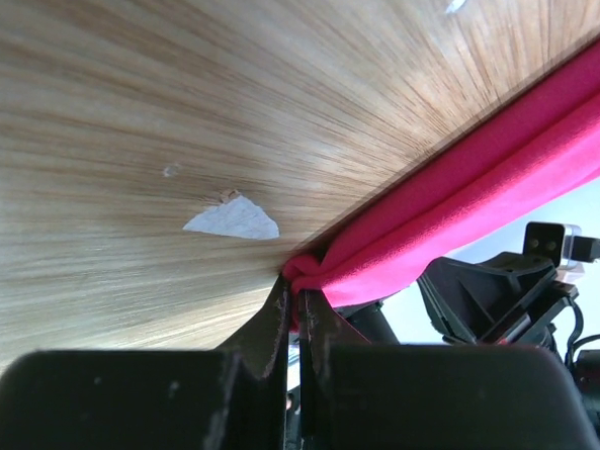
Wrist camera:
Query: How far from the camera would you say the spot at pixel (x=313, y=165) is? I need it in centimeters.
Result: About 7.5 cm.
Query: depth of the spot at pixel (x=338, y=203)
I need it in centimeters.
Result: About 10.3 cm.
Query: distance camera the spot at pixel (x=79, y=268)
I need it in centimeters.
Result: About 6.6 cm.
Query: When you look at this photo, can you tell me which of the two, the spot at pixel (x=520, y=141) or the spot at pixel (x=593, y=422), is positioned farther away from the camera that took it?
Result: The spot at pixel (x=593, y=422).
